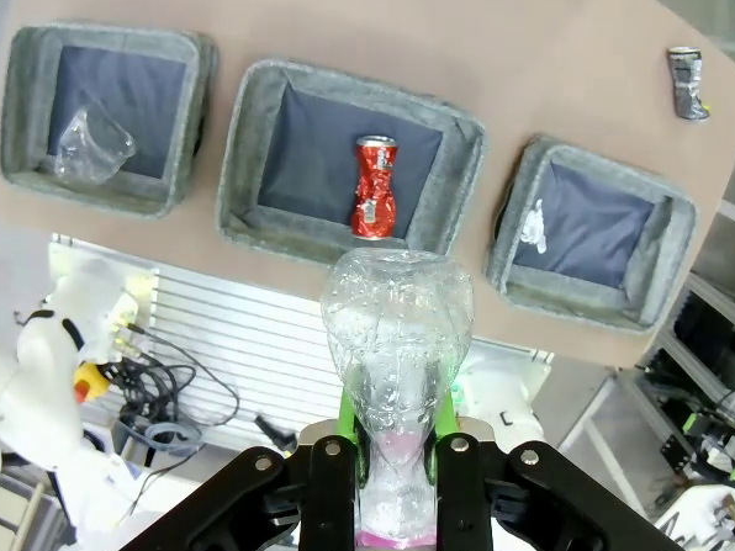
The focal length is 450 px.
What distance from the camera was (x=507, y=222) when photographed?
1.840ft

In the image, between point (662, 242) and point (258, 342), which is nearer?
point (662, 242)

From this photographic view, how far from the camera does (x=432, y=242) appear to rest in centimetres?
57.7

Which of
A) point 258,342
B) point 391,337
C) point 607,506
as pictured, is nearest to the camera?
point 607,506

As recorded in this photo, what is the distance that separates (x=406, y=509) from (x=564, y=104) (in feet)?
1.89

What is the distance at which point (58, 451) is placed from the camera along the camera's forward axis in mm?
485

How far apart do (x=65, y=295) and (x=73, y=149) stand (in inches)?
12.04

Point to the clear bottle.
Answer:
[397, 305]

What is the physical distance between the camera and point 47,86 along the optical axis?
473mm

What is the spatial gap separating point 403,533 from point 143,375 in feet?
2.93

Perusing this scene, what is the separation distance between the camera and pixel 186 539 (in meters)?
0.08

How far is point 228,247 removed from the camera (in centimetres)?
60.6

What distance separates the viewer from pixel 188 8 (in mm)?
463

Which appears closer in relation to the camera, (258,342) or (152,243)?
(152,243)

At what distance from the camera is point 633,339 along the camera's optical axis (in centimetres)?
71.7

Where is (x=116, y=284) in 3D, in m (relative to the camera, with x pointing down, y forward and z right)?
(0.015, 0.748, -0.470)

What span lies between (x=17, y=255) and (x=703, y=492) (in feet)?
9.63

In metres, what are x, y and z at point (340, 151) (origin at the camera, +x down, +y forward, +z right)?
(-0.158, 0.553, -0.034)
